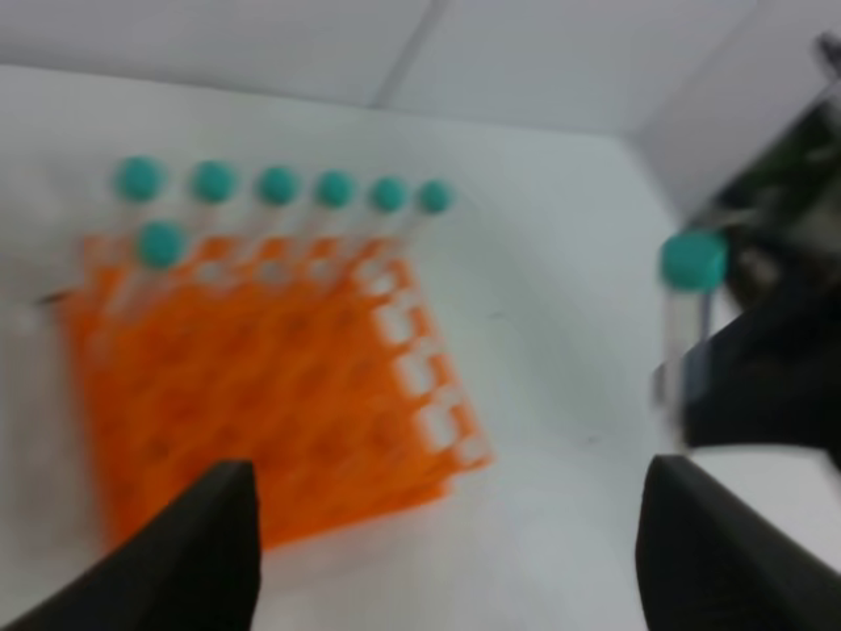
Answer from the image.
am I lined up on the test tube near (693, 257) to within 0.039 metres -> no
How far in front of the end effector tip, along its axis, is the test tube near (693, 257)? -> 16.2 centimetres
